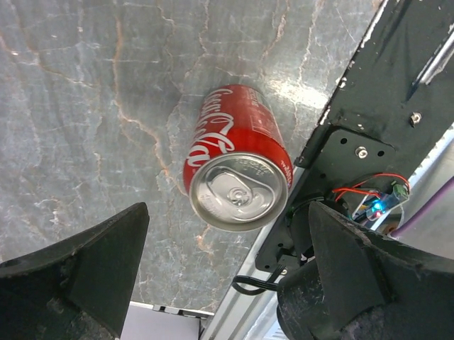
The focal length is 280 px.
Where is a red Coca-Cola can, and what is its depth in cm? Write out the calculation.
Position in the image: (238, 175)
Opposite edges: (191, 145), (291, 174)
Apparent size = √((291 - 191)² + (174 - 145)²) = 104 px
Physical size ≈ 5.8 cm
Distance = focal length × physical size / apparent size = 280 × 5.8 / 104 = 15.6 cm
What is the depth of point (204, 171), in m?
0.14
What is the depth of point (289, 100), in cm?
24.0
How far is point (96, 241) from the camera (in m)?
0.09
